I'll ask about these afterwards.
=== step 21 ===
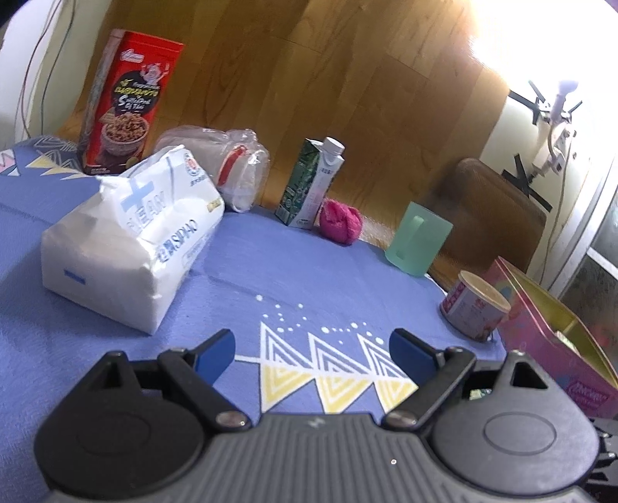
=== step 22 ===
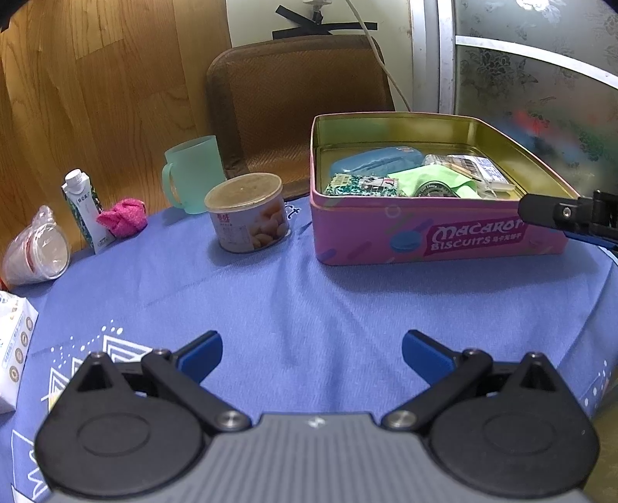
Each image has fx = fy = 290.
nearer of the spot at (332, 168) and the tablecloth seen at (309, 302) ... the tablecloth seen at (309, 302)
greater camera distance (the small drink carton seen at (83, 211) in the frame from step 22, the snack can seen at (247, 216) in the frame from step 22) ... the small drink carton
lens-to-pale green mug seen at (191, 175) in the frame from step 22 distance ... 36cm
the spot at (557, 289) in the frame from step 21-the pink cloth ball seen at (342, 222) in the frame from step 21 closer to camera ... the pink cloth ball seen at (342, 222) in the frame from step 21
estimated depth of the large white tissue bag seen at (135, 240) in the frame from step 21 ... 12cm
